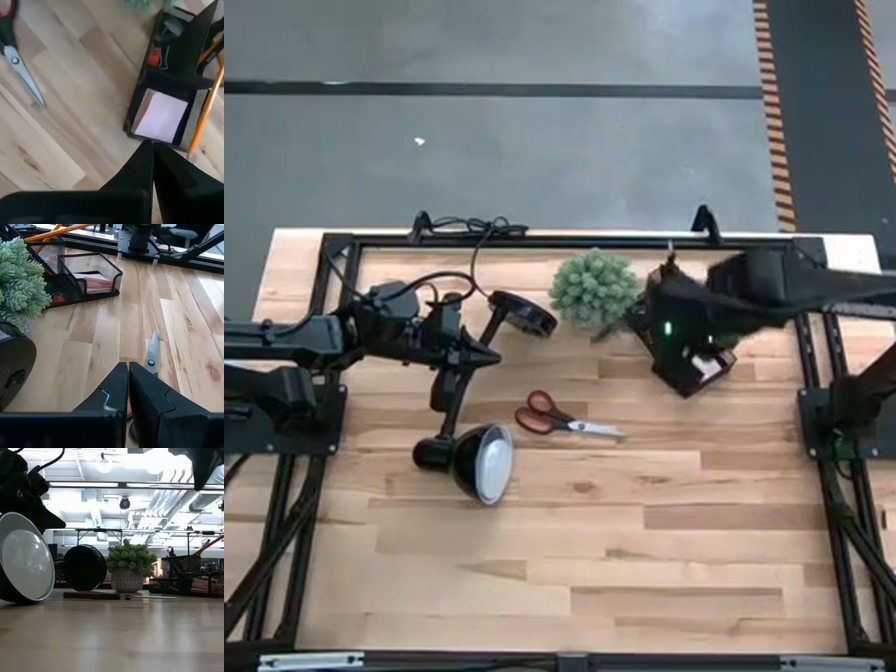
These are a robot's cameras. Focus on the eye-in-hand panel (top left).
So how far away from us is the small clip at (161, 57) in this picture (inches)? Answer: 12.4 in
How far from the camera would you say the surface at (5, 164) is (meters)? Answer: 0.332 m
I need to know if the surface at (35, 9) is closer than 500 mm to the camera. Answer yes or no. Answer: yes
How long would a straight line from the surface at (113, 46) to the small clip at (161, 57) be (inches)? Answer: 3.1 in
